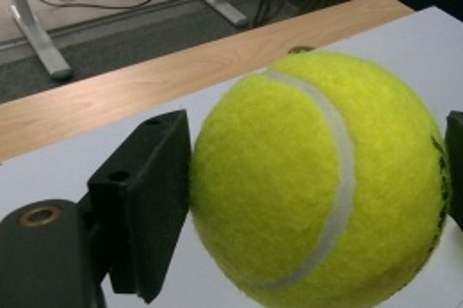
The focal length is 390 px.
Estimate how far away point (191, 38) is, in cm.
168.8
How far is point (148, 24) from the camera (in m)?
1.718
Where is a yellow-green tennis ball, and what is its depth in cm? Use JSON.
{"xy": [319, 184], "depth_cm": 8.0}
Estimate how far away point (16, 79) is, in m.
1.362
